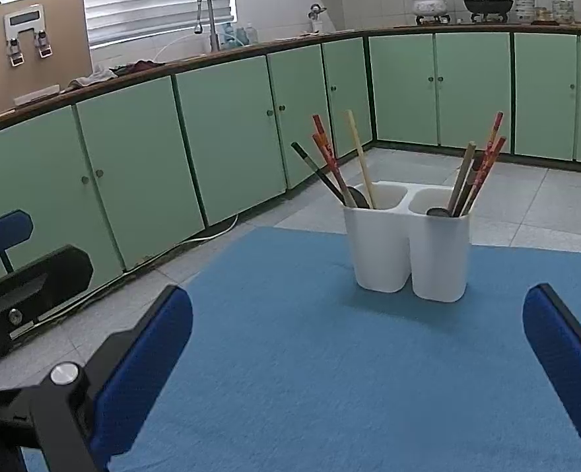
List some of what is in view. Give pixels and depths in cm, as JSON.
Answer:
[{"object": "white two-cup utensil holder", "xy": [409, 250], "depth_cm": 44.5}, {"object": "blue mat", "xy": [357, 406], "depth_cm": 35.0}]

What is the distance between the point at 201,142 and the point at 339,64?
3.244ft

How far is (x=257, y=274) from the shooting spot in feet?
1.88

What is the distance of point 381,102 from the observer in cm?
236.9

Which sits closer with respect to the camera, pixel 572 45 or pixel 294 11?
pixel 572 45

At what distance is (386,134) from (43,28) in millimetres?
2037

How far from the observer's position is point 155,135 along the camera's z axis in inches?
57.79

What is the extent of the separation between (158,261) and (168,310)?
1.67 meters

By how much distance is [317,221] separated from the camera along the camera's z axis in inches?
69.79

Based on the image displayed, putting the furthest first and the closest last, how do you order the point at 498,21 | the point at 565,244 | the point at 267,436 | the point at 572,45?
1. the point at 498,21
2. the point at 572,45
3. the point at 565,244
4. the point at 267,436

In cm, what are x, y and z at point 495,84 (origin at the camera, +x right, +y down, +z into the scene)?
(106.4, -78.4, 181.6)

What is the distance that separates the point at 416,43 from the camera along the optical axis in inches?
79.25

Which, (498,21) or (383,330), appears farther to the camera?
(498,21)

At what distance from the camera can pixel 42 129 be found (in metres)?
1.15

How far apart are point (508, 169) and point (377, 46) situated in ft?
3.50

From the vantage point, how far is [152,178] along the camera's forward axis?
1513 mm

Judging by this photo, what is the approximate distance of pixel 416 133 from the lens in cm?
230.9

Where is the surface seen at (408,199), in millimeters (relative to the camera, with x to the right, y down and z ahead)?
(130, -40, 435)
